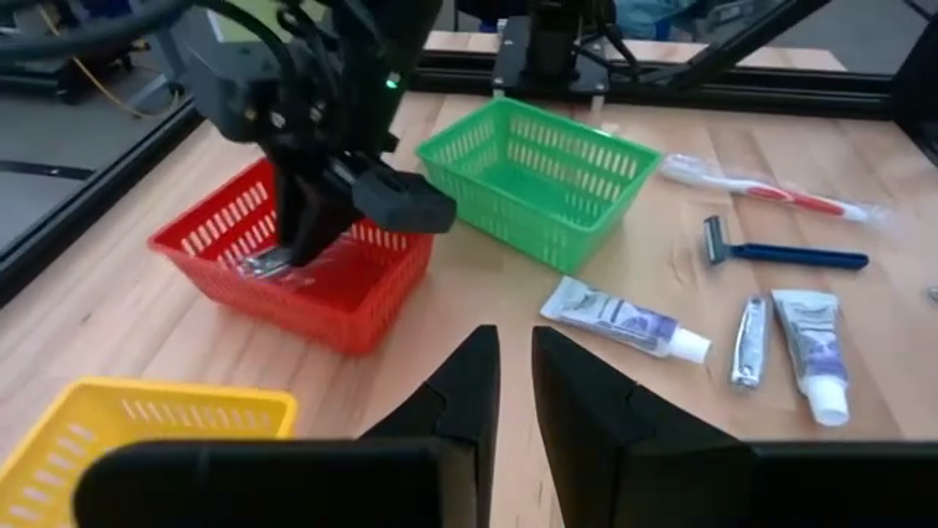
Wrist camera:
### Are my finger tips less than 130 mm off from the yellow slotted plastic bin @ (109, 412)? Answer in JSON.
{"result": false}

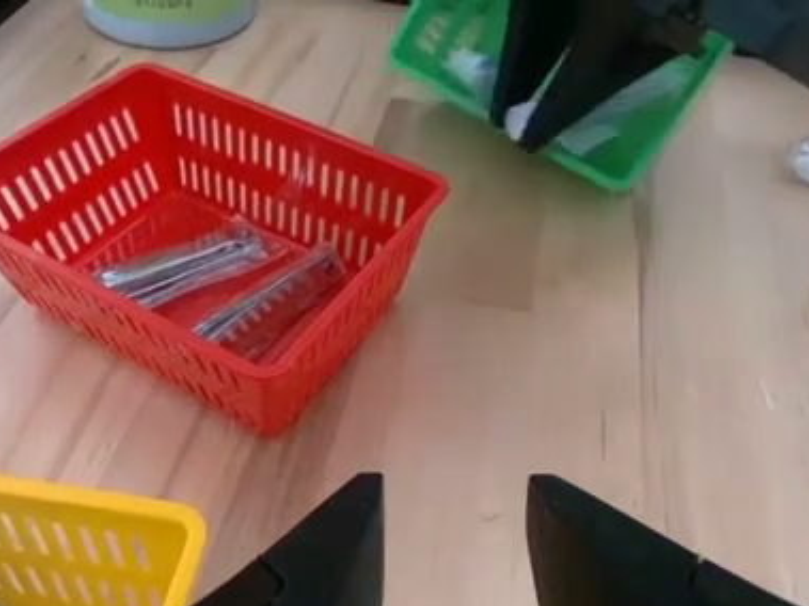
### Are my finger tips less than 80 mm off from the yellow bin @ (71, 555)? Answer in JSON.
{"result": false}

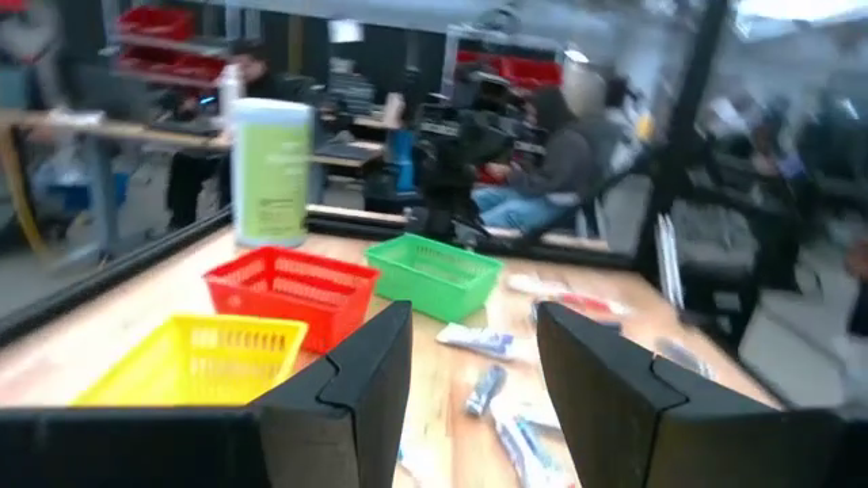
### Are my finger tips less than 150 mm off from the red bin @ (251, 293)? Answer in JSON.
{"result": false}

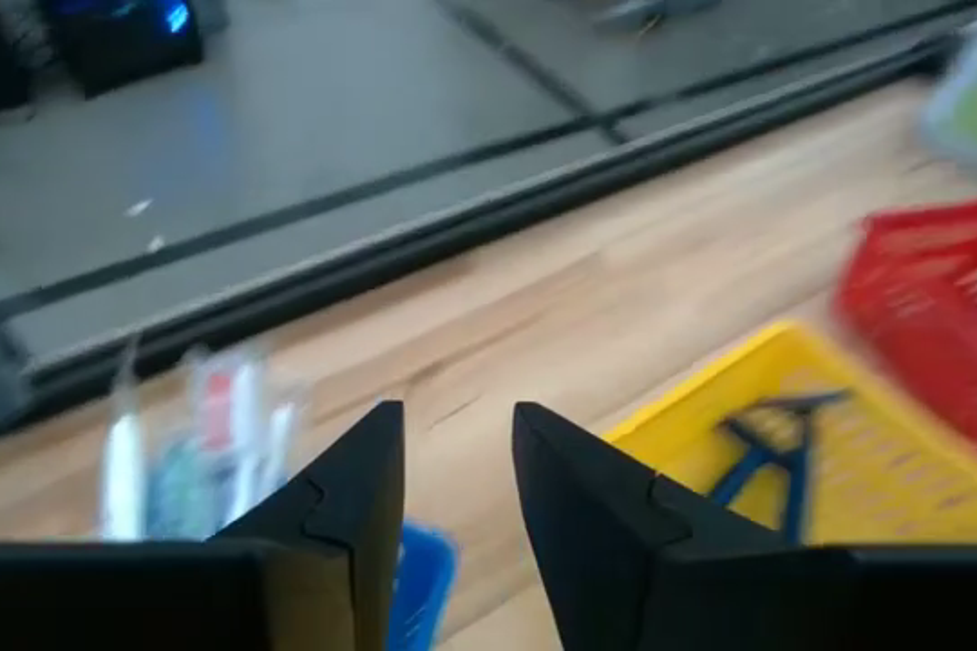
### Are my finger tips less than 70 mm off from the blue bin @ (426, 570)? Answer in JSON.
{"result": false}

